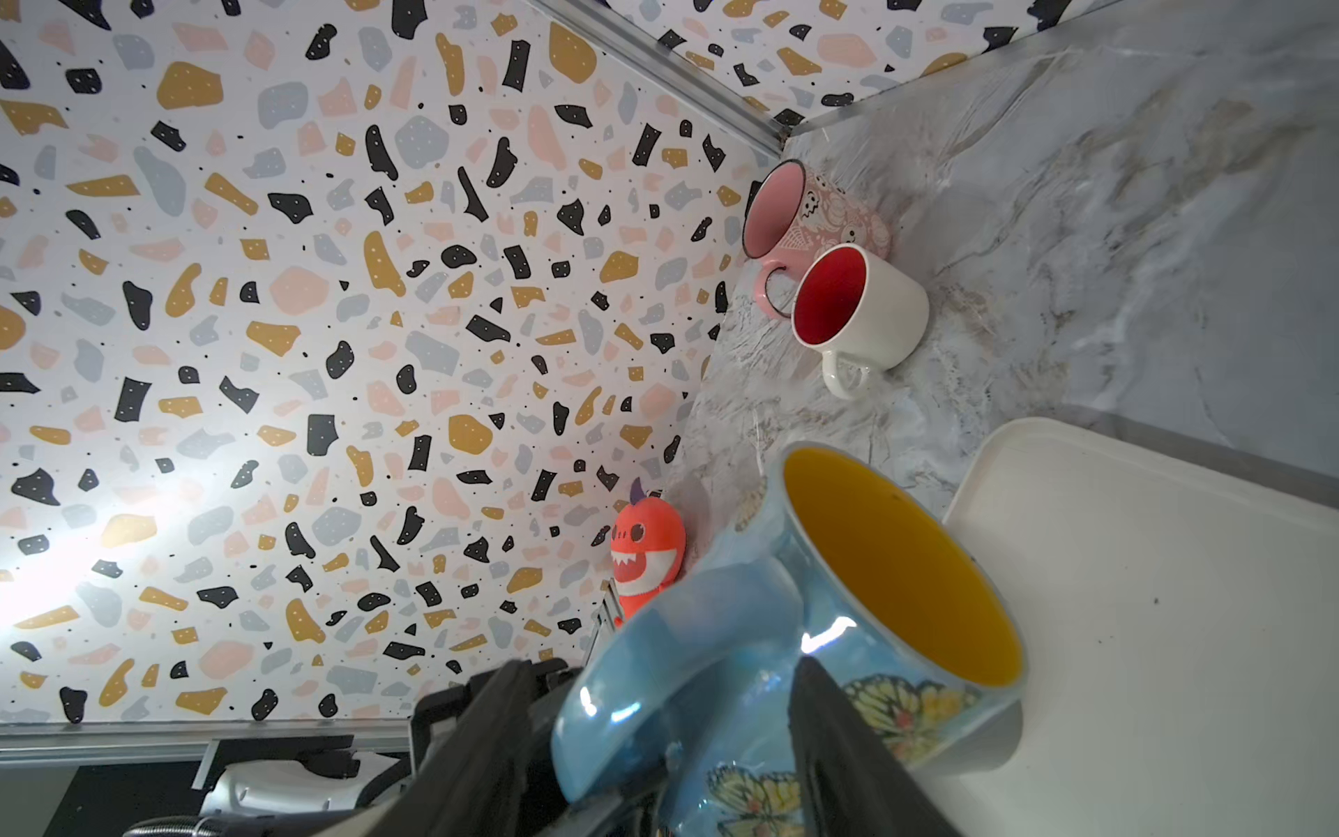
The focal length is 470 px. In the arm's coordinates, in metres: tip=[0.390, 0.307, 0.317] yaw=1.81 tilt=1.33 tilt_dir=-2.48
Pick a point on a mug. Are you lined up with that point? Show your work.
Mug: pixel (904, 709)
Where the gripper would land, going straight down: (686, 686)
Gap right in the image ≈ 0.010 m
Gap up in the image ≈ -0.001 m
Image right, in the arm's axes = (cos(yaw), sin(yaw)) = (cos(1.81), sin(1.81)) = (-0.237, 0.972)
Image up, in the arm's axes = (-sin(yaw), cos(yaw)) = (-0.972, -0.237)
Move = gap right × image right + gap up × image up = 0.010 × (-0.237, 0.972) + (-0.001) × (-0.972, -0.237) = (-0.001, 0.010) m
Target = tip + move = (0.390, 0.307) + (-0.001, 0.010) = (0.389, 0.317) m
Length of the move = √((-0.001)² + 0.010²) = 0.010 m
Lined up (within 0.02 m)? 0.010 < 0.02, so yes
